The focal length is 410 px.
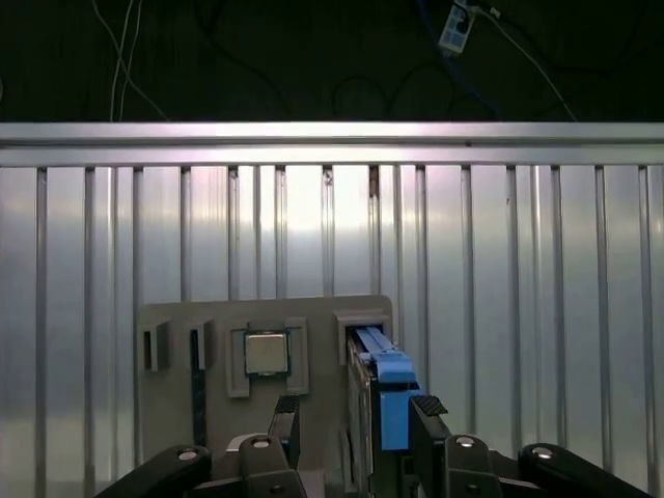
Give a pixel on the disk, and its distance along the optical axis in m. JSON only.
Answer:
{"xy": [385, 392], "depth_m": 0.189}

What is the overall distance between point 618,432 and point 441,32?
117.5 centimetres

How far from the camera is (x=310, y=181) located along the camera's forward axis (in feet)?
1.153

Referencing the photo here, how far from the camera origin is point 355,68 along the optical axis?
3.904ft

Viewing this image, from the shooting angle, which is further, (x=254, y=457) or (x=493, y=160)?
(x=493, y=160)

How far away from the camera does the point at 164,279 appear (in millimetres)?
344

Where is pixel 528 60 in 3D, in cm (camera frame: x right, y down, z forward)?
(59.5, -57.8, 121.9)

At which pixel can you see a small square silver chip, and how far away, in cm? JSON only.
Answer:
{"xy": [266, 353], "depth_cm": 32.3}

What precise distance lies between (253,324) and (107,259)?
13.6 cm

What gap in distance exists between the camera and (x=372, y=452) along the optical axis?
19.1cm

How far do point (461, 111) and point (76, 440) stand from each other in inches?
47.10

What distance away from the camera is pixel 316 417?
33.5 centimetres

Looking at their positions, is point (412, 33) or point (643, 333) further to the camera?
point (412, 33)

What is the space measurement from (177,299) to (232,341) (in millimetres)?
62

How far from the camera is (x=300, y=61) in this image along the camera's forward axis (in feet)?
3.887

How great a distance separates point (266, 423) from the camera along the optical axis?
0.334 m

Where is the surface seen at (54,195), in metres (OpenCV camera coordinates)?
(-0.232, -0.049, 0.343)

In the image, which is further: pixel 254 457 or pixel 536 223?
pixel 536 223

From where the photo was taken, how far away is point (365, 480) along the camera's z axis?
0.199 metres
